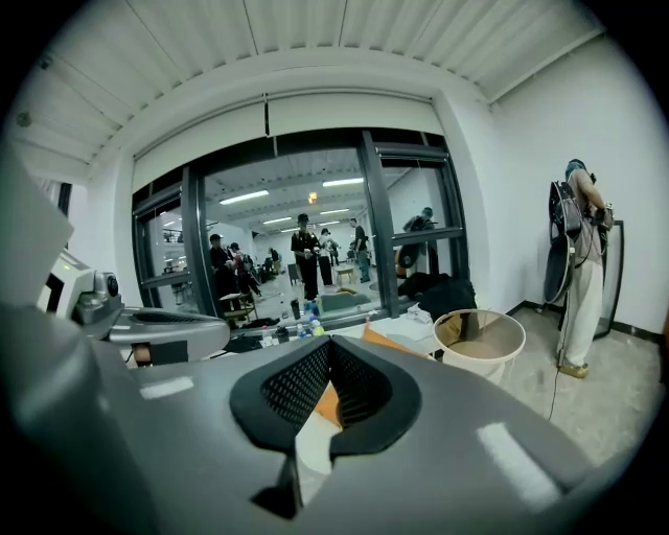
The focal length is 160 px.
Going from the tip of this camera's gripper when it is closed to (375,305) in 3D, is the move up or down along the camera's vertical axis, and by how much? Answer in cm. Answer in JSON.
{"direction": "down", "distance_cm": 37.4}

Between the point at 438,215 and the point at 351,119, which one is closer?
the point at 351,119

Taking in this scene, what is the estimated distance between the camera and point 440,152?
4.042ft

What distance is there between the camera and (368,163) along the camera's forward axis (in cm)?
121.9

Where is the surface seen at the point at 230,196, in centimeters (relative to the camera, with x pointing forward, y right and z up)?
(306.0, -232.9, 150.9)

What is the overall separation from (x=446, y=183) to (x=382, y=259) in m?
1.14

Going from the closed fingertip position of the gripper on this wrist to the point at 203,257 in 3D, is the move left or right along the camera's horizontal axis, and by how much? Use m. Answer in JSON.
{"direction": "left", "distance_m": 1.206}

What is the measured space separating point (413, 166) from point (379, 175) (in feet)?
1.84

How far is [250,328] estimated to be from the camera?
4.526 ft

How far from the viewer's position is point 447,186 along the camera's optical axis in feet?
4.48

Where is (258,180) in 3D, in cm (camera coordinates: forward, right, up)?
(318.9, -171.3, 191.3)

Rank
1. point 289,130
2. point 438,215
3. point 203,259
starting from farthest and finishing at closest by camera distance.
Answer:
point 438,215 → point 203,259 → point 289,130

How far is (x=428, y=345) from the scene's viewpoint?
1.03 meters

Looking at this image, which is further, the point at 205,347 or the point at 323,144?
the point at 323,144

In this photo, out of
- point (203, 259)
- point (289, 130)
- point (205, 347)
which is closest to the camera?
point (205, 347)

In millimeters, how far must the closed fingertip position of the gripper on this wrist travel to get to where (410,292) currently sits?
1716

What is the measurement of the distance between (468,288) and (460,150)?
4.358 feet

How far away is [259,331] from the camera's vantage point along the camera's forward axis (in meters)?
1.31

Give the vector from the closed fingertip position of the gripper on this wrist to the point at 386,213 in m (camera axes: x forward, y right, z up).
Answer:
(1.121, 0.440, 0.462)

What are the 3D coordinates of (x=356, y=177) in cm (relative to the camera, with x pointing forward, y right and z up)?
(331.7, 53.7, 196.9)

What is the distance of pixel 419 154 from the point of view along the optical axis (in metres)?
1.22

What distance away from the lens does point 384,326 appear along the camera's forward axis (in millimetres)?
1225

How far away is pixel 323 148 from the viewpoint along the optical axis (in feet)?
4.55

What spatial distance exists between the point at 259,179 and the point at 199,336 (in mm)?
3957

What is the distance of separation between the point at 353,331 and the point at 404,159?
1.61m

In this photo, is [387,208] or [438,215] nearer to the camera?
[387,208]

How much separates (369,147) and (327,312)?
5.422ft
